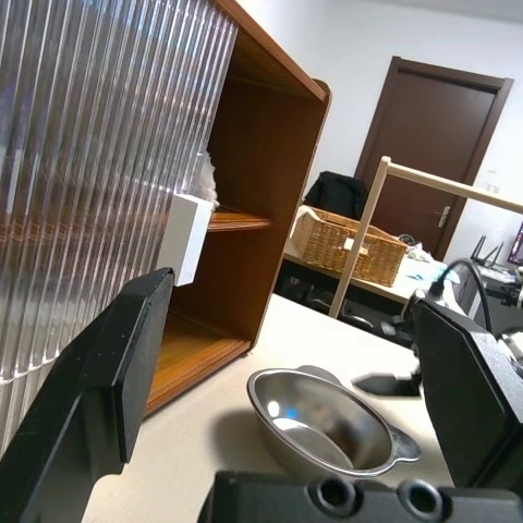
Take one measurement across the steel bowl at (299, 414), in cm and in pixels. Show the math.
True span ≈ 13.3 cm
Edge pixels: (250, 376), (376, 475)
Span in the image = √((376 - 250)² + (475 - 376)²) = 160 px
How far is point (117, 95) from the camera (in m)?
0.199
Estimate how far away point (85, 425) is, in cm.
7.2
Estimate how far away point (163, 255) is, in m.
0.278
